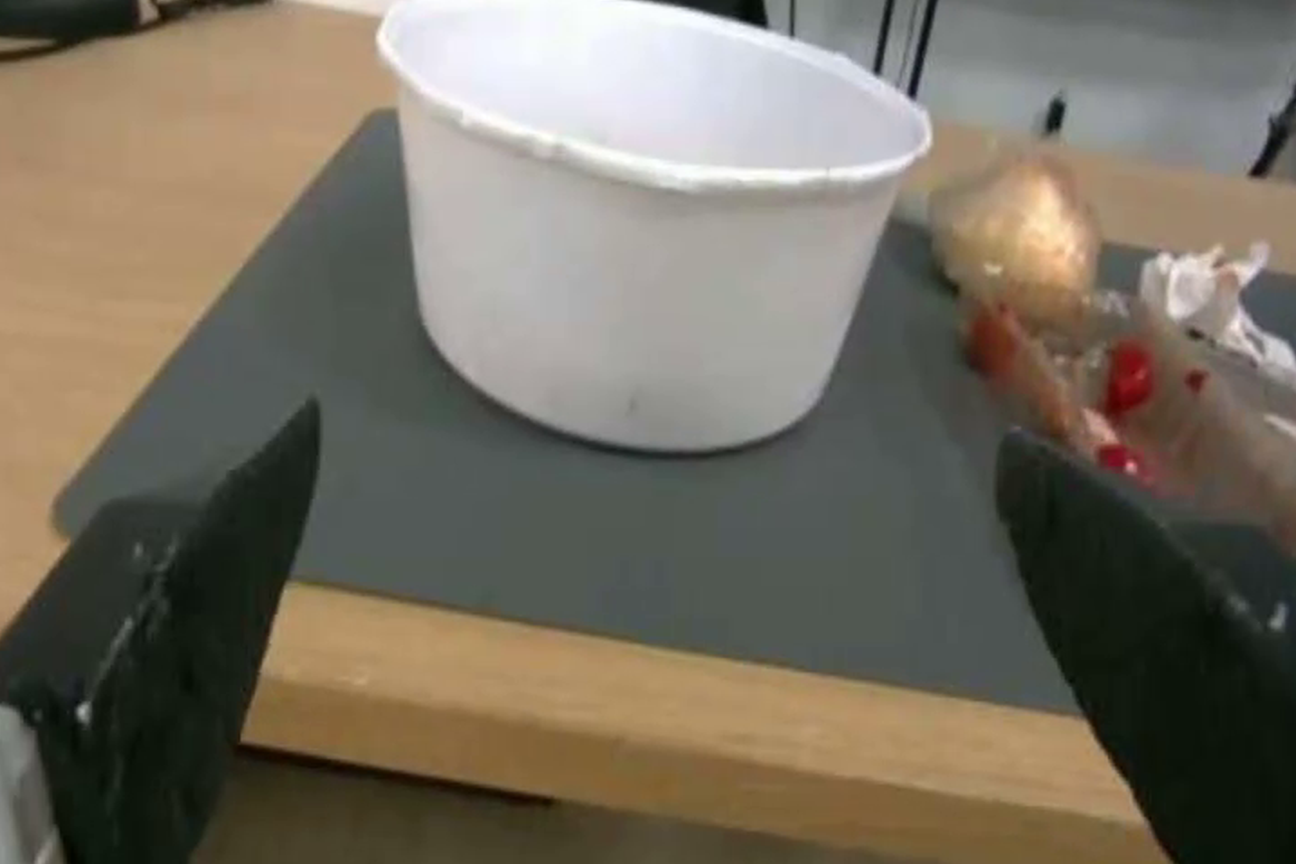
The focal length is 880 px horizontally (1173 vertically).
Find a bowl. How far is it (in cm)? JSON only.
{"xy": [642, 212], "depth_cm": 28.3}
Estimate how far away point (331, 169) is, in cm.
51.0
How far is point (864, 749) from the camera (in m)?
0.26
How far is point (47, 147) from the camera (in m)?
0.48
